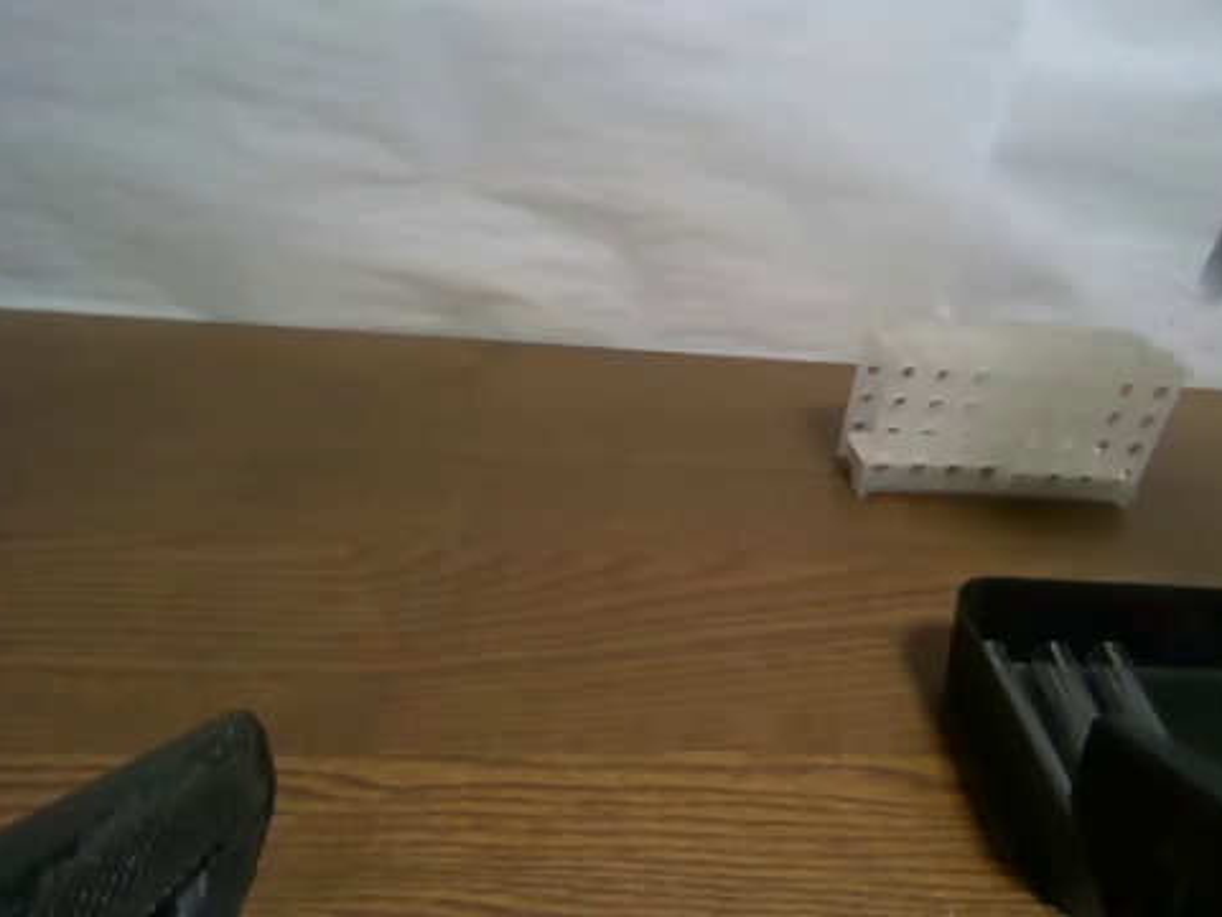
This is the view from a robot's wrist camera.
* **the white perforated plastic test-tube rack - width (centimetres):** 10.1
* **distance from camera to the white perforated plastic test-tube rack (centimetres):** 47.5
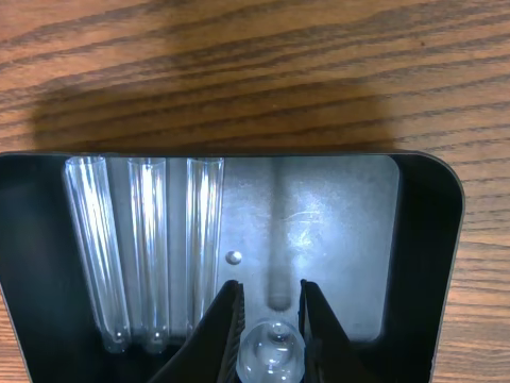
* **the test tube located at (x=85, y=168) - width (centimetres):** 2.0
* **distance from camera to the test tube located at (x=85, y=168) (centimetres):** 17.0
